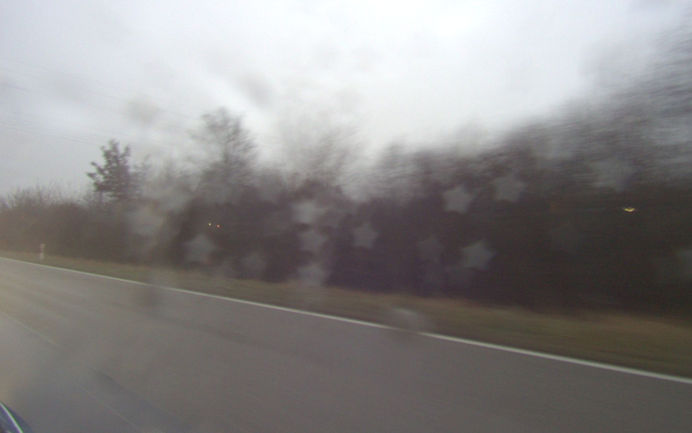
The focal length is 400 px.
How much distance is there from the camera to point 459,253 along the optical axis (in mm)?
12306

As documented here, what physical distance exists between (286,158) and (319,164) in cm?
272

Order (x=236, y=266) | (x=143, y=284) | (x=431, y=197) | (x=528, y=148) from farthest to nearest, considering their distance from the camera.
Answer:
1. (x=236, y=266)
2. (x=431, y=197)
3. (x=143, y=284)
4. (x=528, y=148)

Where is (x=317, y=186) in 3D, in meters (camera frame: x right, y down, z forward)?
(-1.11, -1.14, 15.82)

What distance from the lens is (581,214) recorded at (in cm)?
899

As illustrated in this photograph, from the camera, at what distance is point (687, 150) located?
307 inches

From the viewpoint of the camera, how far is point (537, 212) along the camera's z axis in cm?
931

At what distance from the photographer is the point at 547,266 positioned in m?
8.90

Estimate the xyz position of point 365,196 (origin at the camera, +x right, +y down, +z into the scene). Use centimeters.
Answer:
(58, -59, 1222)

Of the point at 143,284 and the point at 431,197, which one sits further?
the point at 431,197

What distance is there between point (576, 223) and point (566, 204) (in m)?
0.51

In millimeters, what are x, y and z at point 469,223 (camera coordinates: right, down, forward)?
(3178, 174, 10502)

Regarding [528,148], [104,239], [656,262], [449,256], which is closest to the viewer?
[656,262]

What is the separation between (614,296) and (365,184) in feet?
25.2

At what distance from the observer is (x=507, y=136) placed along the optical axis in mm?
10460

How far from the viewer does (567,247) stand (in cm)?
902

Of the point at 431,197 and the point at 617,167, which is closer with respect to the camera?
the point at 617,167

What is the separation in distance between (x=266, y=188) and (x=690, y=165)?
13650 millimetres

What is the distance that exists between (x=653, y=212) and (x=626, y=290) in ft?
5.48

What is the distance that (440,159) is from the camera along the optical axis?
11611mm

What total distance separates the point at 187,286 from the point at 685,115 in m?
12.9

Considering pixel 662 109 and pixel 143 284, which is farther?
pixel 143 284

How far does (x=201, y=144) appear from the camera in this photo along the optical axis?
21976 mm
